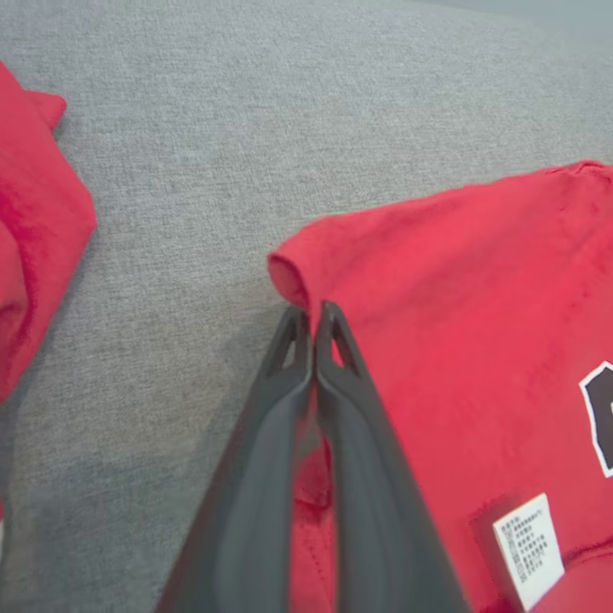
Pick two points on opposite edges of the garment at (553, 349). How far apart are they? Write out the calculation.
Real size: about 16.0 cm
Edge pixels: (515, 177), (600, 555)
Size in the image = sqrt((600 - 515)^2 + (555 - 177)^2) = 387 px
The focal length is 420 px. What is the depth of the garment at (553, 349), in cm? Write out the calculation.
Distance from the camera = focal length * real size / size in the image = 420 * 16.0 / 387 = 17.4 cm
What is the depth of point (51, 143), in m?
0.135
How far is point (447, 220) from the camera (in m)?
0.167
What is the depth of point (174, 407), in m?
0.134
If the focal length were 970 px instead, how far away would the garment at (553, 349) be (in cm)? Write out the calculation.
Distance from the camera = focal length * real size / size in the image = 970 * 16.0 / 387 = 40.1 cm
